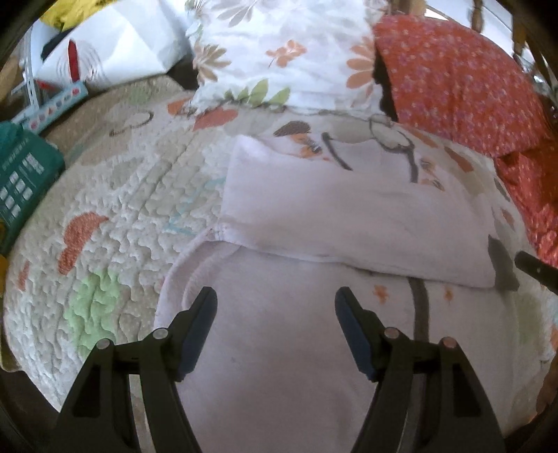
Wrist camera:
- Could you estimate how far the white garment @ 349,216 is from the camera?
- The camera is 20.1 cm from the white garment @ 349,216.
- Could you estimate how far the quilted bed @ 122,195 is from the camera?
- The camera is 22.2 cm from the quilted bed @ 122,195.
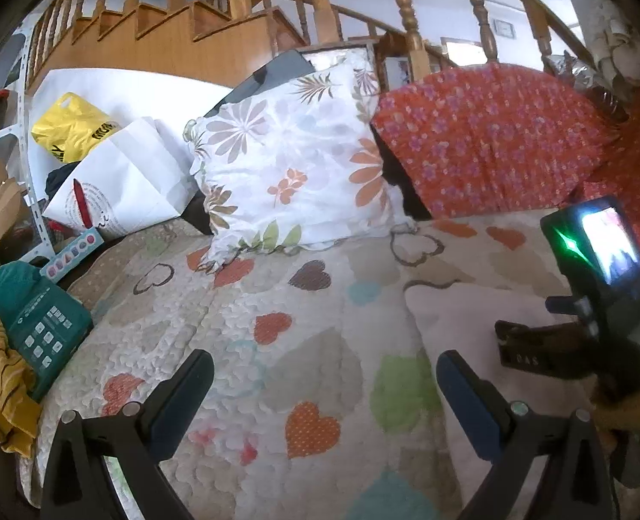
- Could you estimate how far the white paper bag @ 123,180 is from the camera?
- The camera is 53.0 cm from the white paper bag @ 123,180.
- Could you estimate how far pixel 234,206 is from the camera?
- The camera is 52.0 cm from pixel 234,206.
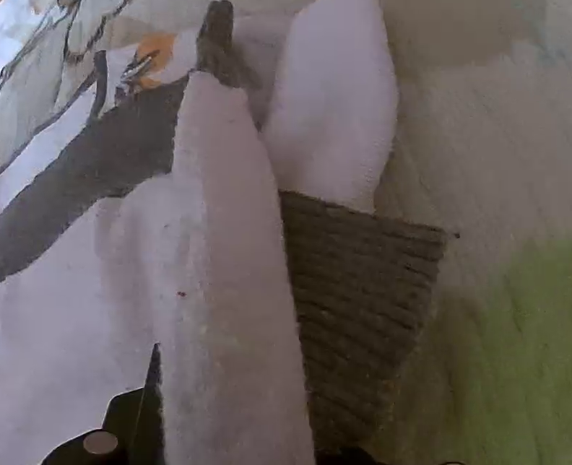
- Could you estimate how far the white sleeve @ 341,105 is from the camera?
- The camera is 17.6 cm from the white sleeve @ 341,105.
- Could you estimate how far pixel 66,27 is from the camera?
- The camera is 35.1 cm from pixel 66,27.
